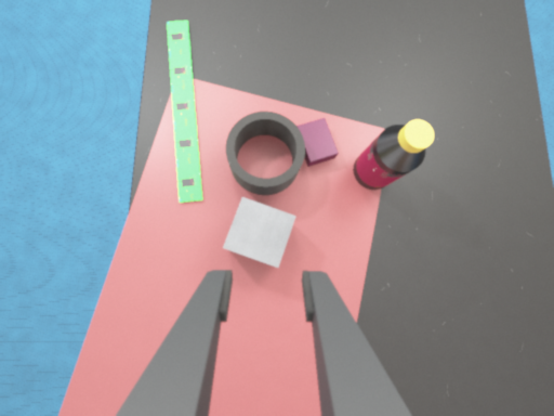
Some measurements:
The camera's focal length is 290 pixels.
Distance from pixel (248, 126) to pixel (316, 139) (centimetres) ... 9.3 cm
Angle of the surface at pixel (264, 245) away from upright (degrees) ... 90 degrees
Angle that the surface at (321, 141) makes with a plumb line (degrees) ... 90 degrees
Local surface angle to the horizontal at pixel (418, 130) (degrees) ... 0 degrees
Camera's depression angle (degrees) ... 79 degrees
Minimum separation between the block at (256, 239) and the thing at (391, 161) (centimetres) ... 10.9 cm
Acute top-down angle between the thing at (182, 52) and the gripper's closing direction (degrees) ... 82 degrees
